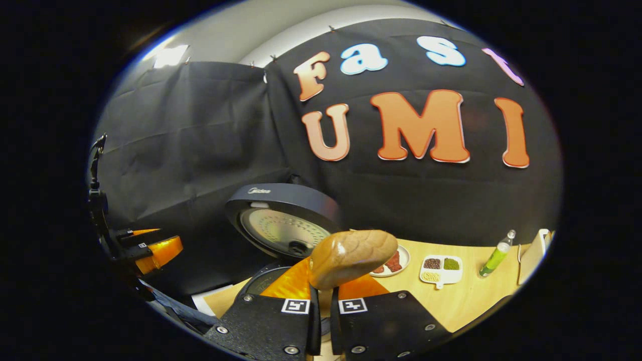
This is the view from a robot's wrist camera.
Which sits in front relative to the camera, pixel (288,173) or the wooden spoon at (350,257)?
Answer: the wooden spoon at (350,257)
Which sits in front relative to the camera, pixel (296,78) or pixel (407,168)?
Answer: pixel (407,168)
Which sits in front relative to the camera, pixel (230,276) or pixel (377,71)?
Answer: pixel (377,71)
